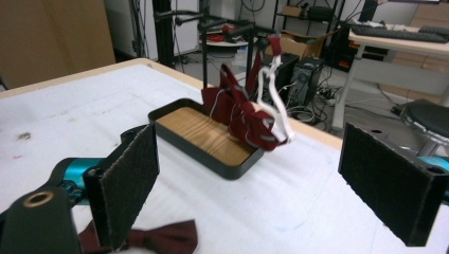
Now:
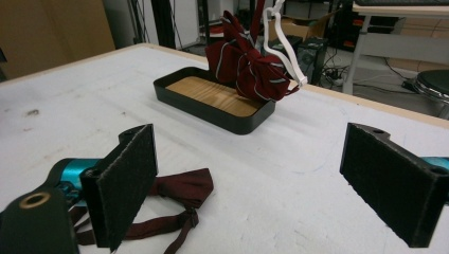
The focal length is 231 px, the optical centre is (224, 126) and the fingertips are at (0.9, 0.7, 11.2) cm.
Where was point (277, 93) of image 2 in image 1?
[266, 146]
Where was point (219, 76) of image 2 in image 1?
[213, 117]
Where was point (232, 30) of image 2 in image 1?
[228, 81]
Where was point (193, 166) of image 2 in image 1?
[180, 214]
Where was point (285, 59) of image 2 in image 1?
[276, 114]
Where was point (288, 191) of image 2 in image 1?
[269, 249]
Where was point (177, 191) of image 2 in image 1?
[162, 248]
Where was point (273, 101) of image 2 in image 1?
[262, 149]
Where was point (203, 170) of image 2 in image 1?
[189, 223]
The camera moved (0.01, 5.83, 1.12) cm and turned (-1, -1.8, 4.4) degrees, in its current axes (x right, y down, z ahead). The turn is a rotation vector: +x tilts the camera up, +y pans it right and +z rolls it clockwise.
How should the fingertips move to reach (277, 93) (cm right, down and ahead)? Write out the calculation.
Match in image 1: (266, 146)
Lens distortion: small
Corrected for the turn = (266, 146) rotated by (1, 1.8, -4.4) degrees = (275, 138)
Parallax in y = 138 - 93 = 45 px
Pixels from centre = 138 - 126 = 12 px
Depth = (focal length * move down - pixels from centre * move ahead) / parallax = (231 * 5.83 - 12 * 1.12) / 45 = (1346.73 - 13.44) / 45 = 1333.29 / 45 = 29.6 cm
Right of the camera = (x - centre x) * depth / focal length = (277 - 224) * 29.6 / 231 = 6.8 cm
Down from the camera = (y - centre y) * depth / focal length = (93 - 126) * 29.6 / 231 = -4.2 cm
Offset = (right, down, depth) - fingertips = (6.8, -4.2, 29.6) - (0.9, 0.7, 11.2) = (5.9, -4.9, 18.4) cm
Between the fingers? no
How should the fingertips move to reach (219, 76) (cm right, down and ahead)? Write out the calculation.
Match in image 1: (213, 117)
Lens distortion: small
Corrected for the turn = (213, 117) rotated by (1, 1.8, -4.4) degrees = (219, 114)
Parallax in y = 114 - 76 = 38 px
Pixels from centre = 114 - 126 = -12 px
Depth = (focal length * move down - pixels from centre * move ahead) / parallax = (231 * 5.83 - (-12) * 1.12) / 38 = (1346.73 - (-13.44)) / 38 = 1360.17 / 38 = 35.8 cm
Right of the camera = (x - centre x) * depth / focal length = (219 - 224) * 35.8 / 231 = -0.8 cm
Down from the camera = (y - centre y) * depth / focal length = (76 - 126) * 35.8 / 231 = -7.7 cm
Offset = (right, down, depth) - fingertips = (-0.8, -7.7, 35.8) - (0.9, 0.7, 11.2) = (-1.7, -8.4, 24.6) cm
Between the fingers? no
